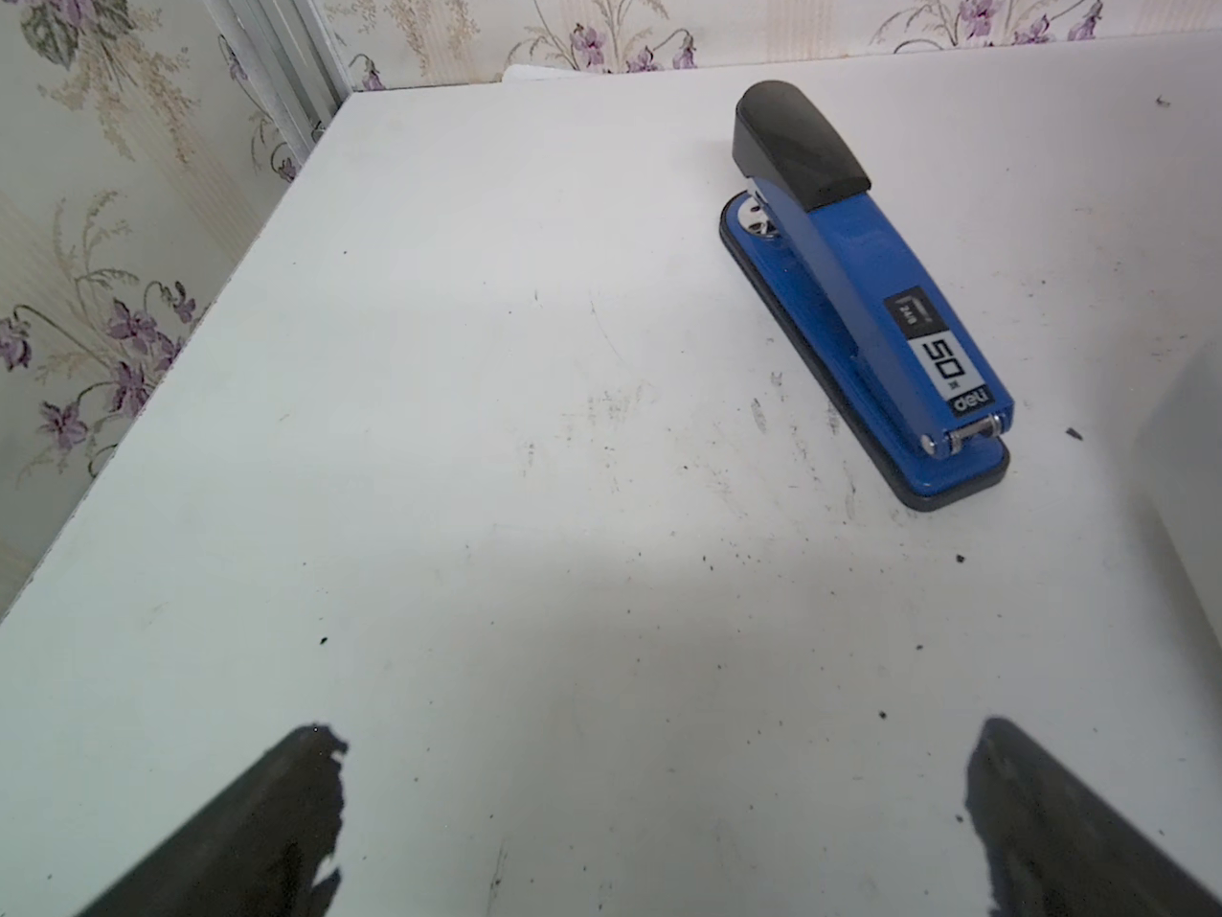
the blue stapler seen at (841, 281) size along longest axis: 5.7 inches
